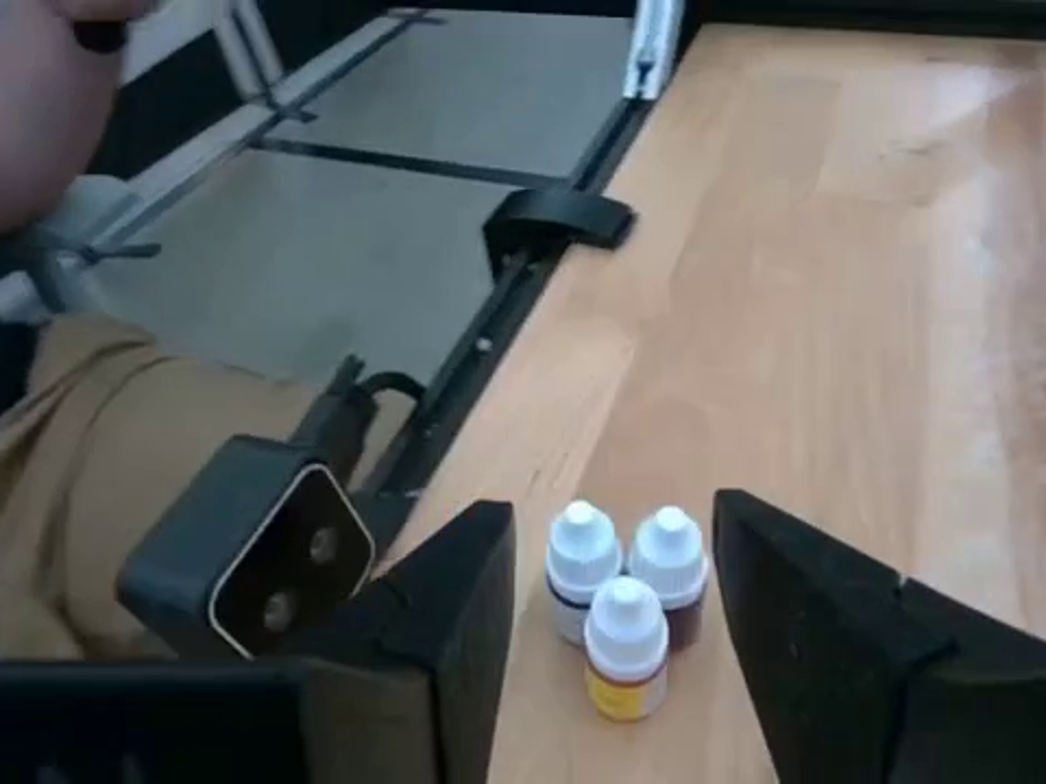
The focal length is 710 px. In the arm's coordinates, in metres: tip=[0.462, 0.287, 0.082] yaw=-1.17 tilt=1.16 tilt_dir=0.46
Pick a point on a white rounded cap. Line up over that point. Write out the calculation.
White rounded cap: pixel (585, 552)
Spot straight below the gripper: (629, 647)
Offset right in the picture ≈ -0.008 m
Offset up in the picture ≈ 0.020 m
Picture right, in the arm's axes = (cos(yaw), sin(yaw)) = (cos(-1.17), sin(-1.17)) = (0.390, -0.921)
Picture up, in the arm's axes = (-sin(yaw), cos(yaw)) = (0.921, 0.390)
Move = offset right × picture right + offset up × picture up = -0.008 × (0.390, -0.921) + 0.020 × (0.921, 0.390) = (0.015, 0.015) m
New position = tip + move = (0.462, 0.287) + (0.015, 0.015) = (0.477, 0.302) m
Distance to move = √(0.015² + 0.015²) = 0.021 m
Already lined up (within 0.02 m)? 0.021 ≥ 0.02, so no
